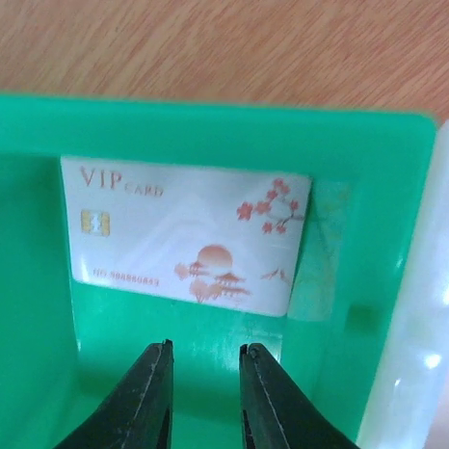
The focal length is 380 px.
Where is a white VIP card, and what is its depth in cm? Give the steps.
Location: (202, 235)
Edge pixels: (67, 219), (298, 246)
Apparent span = √((298 − 67)² + (246 − 219)²) = 233 px
Actual span ≈ 8.4 cm
Distance = focal length × actual span / apparent span = 380 × 8.4 / 233 = 13.7 cm
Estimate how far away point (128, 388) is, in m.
0.07
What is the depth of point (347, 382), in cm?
7.1
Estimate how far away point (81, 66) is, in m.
0.14
